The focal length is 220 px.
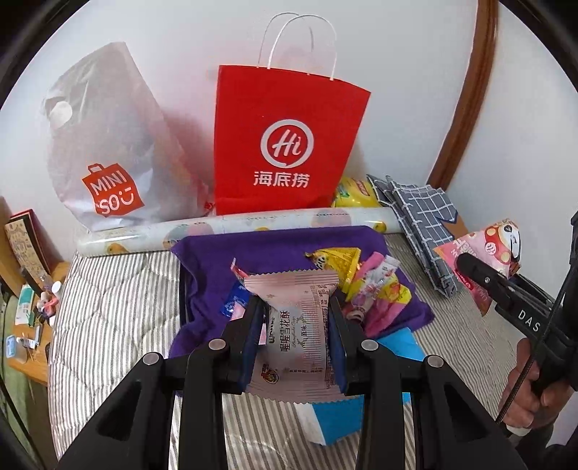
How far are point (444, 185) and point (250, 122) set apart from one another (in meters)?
0.670

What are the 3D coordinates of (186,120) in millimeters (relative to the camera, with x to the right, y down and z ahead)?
(-205, -240, 339)

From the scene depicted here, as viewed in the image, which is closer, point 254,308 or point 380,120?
point 254,308

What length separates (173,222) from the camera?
30.6 cm

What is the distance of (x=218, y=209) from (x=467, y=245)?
0.372 m

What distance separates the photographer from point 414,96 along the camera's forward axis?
1.383 ft

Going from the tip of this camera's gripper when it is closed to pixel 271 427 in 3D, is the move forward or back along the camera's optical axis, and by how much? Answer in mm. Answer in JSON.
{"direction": "forward", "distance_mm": 50}

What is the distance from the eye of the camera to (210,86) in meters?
0.310

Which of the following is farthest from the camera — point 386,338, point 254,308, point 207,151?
point 207,151

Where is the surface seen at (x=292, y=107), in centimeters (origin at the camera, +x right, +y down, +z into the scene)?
(-0.1, -20.0, 27.6)

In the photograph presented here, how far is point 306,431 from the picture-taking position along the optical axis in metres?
0.178

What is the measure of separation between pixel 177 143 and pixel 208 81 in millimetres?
138

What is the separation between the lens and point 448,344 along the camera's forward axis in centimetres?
28.8

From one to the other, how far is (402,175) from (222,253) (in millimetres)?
580

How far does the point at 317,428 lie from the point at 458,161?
787 mm

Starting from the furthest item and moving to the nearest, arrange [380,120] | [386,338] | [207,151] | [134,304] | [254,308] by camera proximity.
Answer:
[380,120] > [207,151] > [134,304] > [386,338] > [254,308]

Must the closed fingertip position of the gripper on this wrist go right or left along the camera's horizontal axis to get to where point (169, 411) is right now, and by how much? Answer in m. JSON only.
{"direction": "left", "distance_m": 0.043}

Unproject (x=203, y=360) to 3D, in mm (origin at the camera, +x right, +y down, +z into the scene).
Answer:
(-32, 40, 66)

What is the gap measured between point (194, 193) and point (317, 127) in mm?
232

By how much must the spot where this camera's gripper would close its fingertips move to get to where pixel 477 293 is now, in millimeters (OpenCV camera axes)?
(164, 6, 14)

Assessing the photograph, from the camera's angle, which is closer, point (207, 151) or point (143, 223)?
point (143, 223)

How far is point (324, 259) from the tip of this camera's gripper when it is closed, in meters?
0.184

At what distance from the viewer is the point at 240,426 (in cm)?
17.5

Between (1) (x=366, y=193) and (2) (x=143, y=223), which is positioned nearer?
(2) (x=143, y=223)

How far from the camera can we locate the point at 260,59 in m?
0.300

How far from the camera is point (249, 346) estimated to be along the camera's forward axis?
3.23 inches

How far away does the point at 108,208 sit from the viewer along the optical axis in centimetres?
25.1
